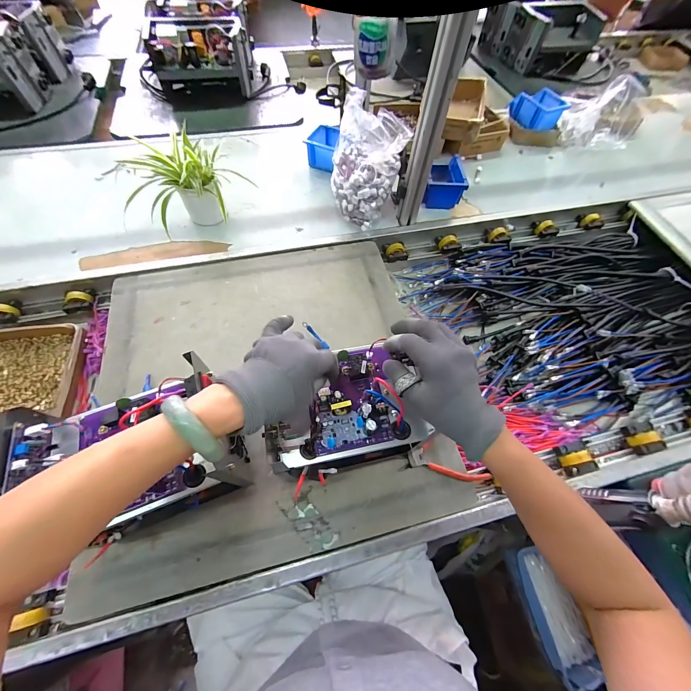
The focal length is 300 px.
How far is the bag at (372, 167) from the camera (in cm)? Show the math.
Edges: (383, 108), (343, 217)
Actual size ≈ 27.0 cm
Apparent size = √((383 − 343)² + (217 − 108)²) = 116 px
Distance = focal length × actual size ÷ apparent size = 300 × 27.0 ÷ 116 = 69.8 cm
